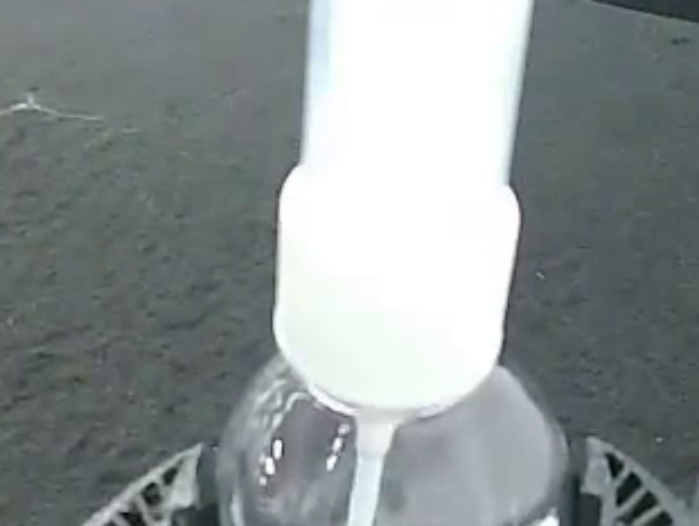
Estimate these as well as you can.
**What's the depth of pixel (68,468) in this frame?**
11.4 in

**From where the camera stands, is pixel (319,402) or pixel (136,231) closer?**
pixel (319,402)

**Roughly how far is pixel (224,114) from pixel (388,141) in the actual scene?**
13.9 in

**How far do you reckon pixel (183,475) is from pixel (567,50)?**
14.7 in

**Estimate the distance that separates pixel (68,468) and pixel (319,402).**
7.8 in

**Estimate the distance from the camera to pixel (388,141).**
3.6 in

**How far away does pixel (224,114) sit from the point where this was shot?**
17.2 in

